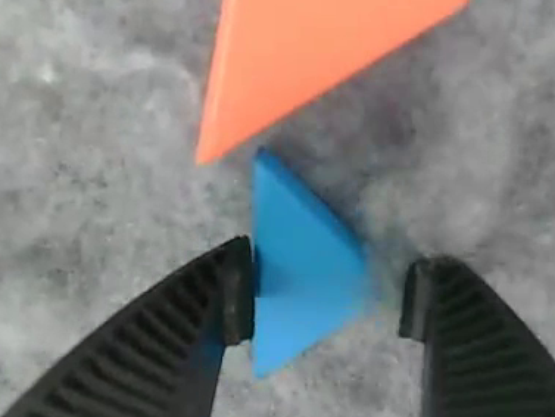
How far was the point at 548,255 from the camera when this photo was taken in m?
0.123

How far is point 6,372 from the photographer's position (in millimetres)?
142

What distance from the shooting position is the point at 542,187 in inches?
4.57

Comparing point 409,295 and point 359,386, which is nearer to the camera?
point 409,295

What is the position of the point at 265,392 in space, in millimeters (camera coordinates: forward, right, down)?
(143, -2, 38)

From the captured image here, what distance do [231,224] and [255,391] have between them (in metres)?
0.040

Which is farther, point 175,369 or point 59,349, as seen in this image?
point 59,349

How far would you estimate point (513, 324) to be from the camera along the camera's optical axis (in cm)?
10.1

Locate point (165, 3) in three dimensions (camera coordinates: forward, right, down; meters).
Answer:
(0.103, -0.018, -0.032)

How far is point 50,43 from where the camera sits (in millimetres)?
107

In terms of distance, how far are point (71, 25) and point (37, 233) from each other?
0.134ft

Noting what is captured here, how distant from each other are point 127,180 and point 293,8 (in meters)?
0.045

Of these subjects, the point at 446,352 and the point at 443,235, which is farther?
the point at 443,235

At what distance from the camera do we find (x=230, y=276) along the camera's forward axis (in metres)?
0.112

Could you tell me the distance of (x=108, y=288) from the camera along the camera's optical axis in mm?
131

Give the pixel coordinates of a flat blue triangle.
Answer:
[296,245]

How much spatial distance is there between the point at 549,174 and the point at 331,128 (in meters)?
0.039

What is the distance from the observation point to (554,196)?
117mm
